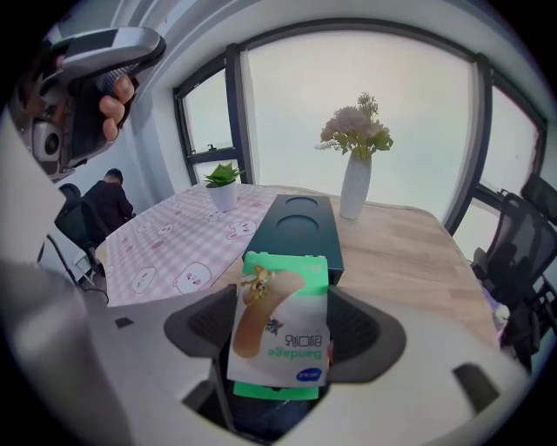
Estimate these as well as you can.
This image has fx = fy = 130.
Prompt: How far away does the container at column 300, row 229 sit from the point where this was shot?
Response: 24.2 cm

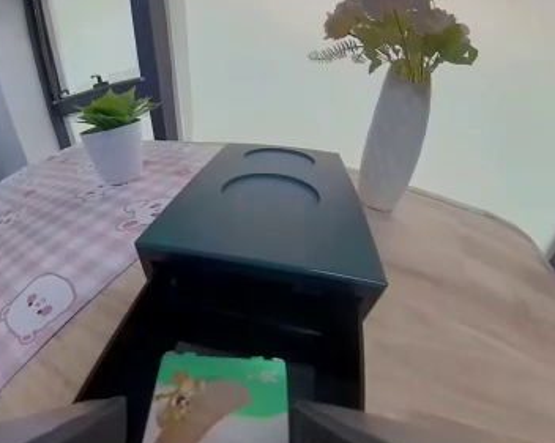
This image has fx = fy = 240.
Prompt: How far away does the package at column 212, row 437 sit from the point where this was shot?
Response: 7.8 cm

